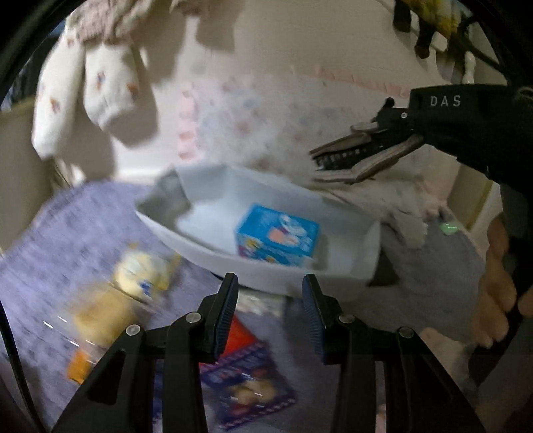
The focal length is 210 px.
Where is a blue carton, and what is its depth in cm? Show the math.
Location: (269, 235)
Opposite edges: (237, 227), (315, 244)
Size in the image = sqrt((315 - 237)**2 + (244 - 227)**2) = 80 px
Actual size ~ 9.9 cm
Depth = focal length * actual size / size in the image = 210 * 9.9 / 80 = 26.0 cm
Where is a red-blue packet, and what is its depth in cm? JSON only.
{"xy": [249, 387], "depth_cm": 15.5}
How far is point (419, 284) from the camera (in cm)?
30.9
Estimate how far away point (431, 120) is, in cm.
8.6
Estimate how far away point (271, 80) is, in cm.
34.0
